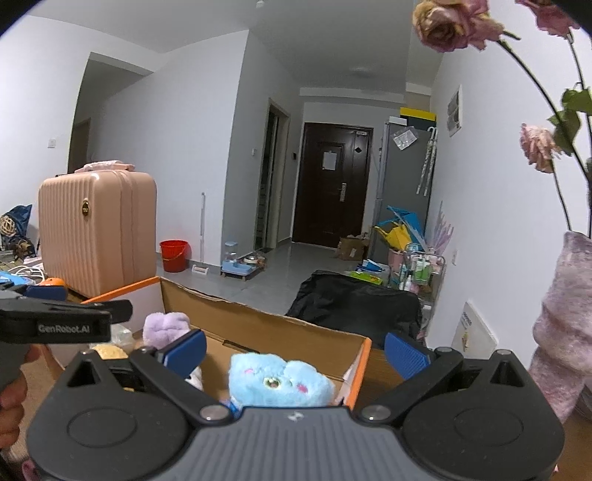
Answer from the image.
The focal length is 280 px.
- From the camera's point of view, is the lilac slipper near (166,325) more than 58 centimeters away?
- No
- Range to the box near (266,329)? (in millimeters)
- Approx. 345 millimeters
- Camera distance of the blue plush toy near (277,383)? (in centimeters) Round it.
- Approx. 20 centimeters
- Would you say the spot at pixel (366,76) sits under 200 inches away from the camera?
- Yes
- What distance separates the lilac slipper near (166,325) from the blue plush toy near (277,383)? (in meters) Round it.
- Approx. 0.13 meters
